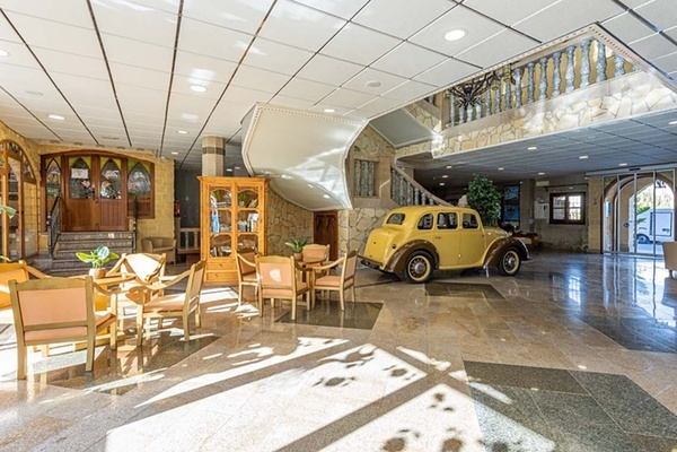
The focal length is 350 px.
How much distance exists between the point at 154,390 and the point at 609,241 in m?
14.2

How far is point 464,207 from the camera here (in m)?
7.70

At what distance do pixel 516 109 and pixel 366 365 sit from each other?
6.40 metres

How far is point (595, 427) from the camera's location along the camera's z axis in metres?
2.11

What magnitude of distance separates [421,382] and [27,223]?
30.9 feet

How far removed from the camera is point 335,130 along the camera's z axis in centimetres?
619

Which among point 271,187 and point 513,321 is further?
point 271,187

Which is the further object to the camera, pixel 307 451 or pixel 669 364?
pixel 669 364

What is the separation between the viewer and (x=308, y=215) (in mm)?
9906

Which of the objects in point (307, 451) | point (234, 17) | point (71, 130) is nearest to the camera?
point (307, 451)

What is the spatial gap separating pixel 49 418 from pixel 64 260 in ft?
23.2

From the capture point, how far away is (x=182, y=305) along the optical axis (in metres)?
3.59

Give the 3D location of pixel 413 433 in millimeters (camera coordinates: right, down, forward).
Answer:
(446, 1230, 2051)

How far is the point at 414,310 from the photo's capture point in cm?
482

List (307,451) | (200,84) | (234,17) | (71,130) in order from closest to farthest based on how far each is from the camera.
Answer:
(307,451) < (234,17) < (200,84) < (71,130)

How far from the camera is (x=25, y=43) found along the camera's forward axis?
3.34 m

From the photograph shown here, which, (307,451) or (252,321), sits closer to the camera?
(307,451)

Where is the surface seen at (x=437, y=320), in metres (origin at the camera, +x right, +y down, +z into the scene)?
(1.24, 1.18, 4.34)

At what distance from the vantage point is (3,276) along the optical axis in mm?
3773

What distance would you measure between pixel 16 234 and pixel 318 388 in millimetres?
7947

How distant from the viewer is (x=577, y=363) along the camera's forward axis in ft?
9.98

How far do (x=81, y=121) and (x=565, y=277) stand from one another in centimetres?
1004

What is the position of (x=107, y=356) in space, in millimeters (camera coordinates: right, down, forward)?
(-2105, 1189, 3150)
